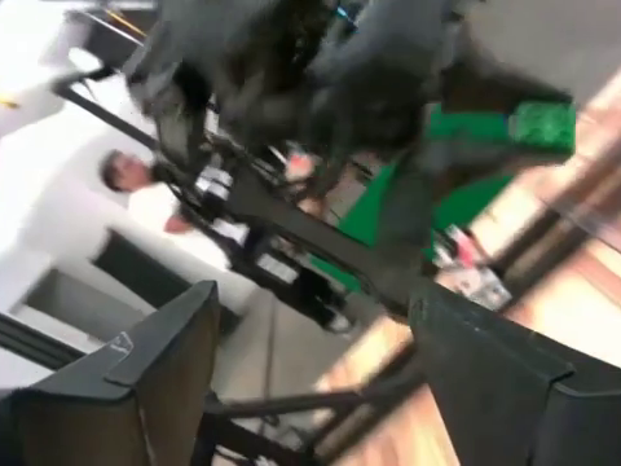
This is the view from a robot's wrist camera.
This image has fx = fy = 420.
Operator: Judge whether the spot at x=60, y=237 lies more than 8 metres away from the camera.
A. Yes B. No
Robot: B. No
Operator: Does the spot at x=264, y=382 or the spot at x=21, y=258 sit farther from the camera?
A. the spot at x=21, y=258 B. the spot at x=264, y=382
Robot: A. the spot at x=21, y=258
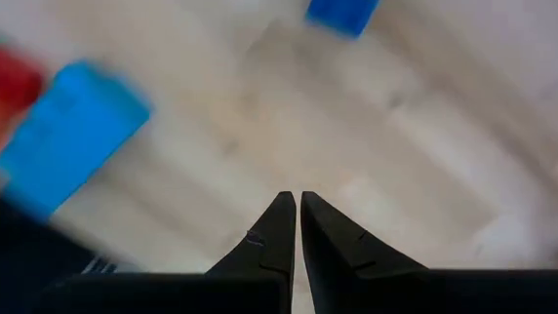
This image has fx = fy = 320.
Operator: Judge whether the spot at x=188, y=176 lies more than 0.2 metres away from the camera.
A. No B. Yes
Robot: B. Yes
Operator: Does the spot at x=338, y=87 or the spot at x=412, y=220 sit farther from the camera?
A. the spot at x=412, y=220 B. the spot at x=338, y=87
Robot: A. the spot at x=412, y=220
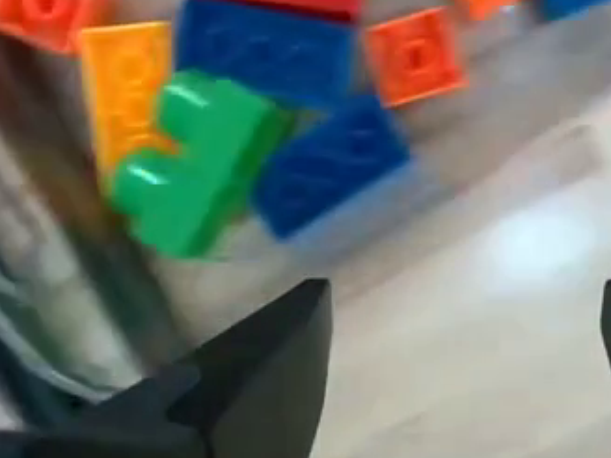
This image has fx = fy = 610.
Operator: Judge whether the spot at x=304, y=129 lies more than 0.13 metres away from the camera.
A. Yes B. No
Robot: A. Yes
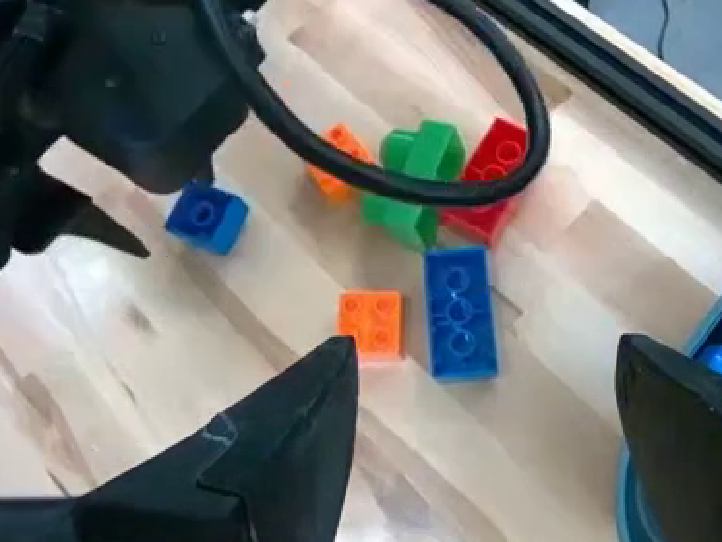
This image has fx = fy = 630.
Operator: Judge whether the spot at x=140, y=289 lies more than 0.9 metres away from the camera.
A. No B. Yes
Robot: A. No
